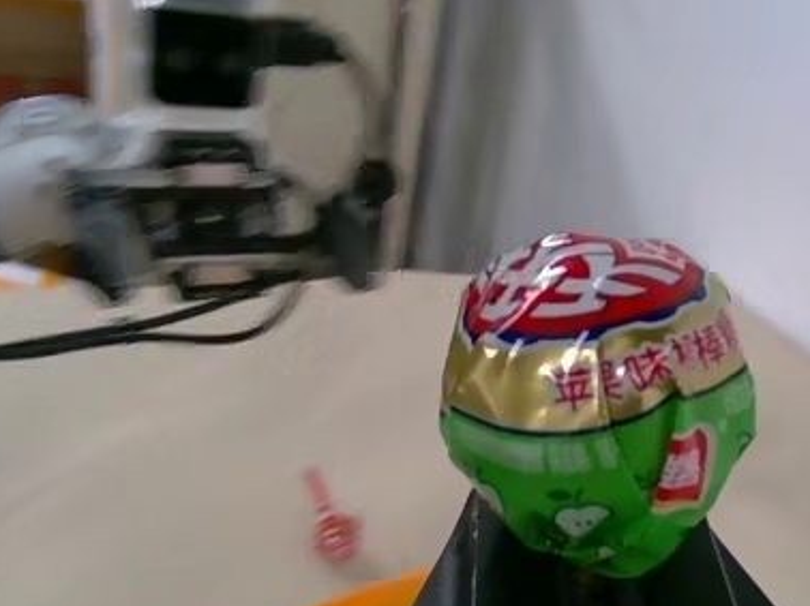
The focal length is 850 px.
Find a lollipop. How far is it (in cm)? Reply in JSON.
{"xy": [596, 382], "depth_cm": 6.3}
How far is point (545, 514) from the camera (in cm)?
6.7
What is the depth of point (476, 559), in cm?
7.1
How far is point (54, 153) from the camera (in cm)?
33.0
